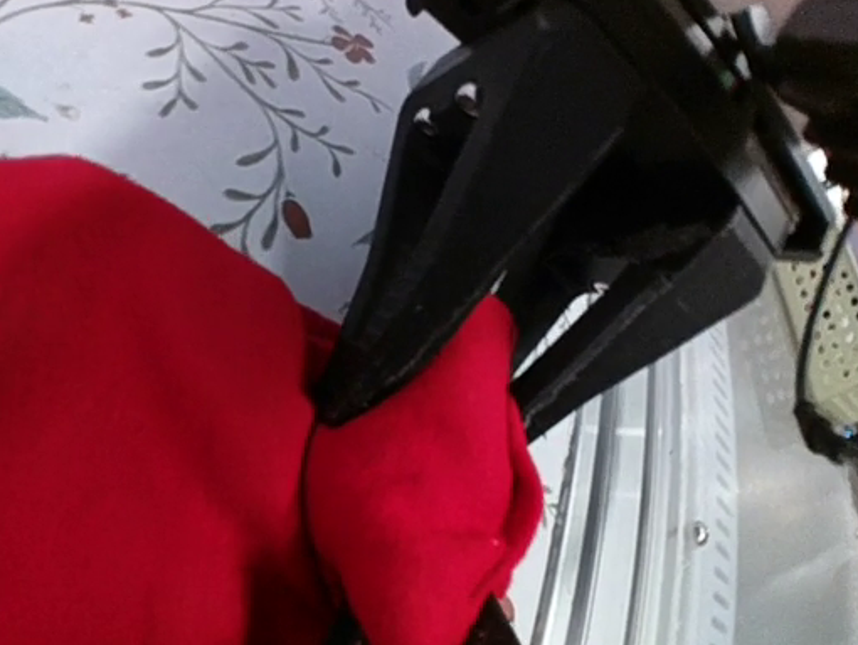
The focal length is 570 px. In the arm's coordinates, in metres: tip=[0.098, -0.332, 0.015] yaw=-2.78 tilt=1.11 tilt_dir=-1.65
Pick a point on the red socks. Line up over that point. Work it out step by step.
Red socks: pixel (86, 463)
Where the gripper would land: (375, 610)
Offset right in the image ~ -0.059 m
Offset up in the image ~ 0.017 m
Image right, in the arm's axes = (cos(yaw), sin(yaw)) = (cos(-2.78), sin(-2.78)) = (-0.935, -0.354)
Image up, in the arm's axes = (-sin(yaw), cos(yaw)) = (0.354, -0.935)
Move = offset right * image right + offset up * image up = -0.059 * (-0.935, -0.354) + 0.017 * (0.354, -0.935) = (0.061, 0.005) m
Target = tip + move = (0.098, -0.332) + (0.061, 0.005) = (0.159, -0.327) m
Distance to move = sqrt(0.061**2 + 0.005**2) = 0.061 m
Lined up before moving (within 0.02 m)? 0.061 >= 0.02, so no
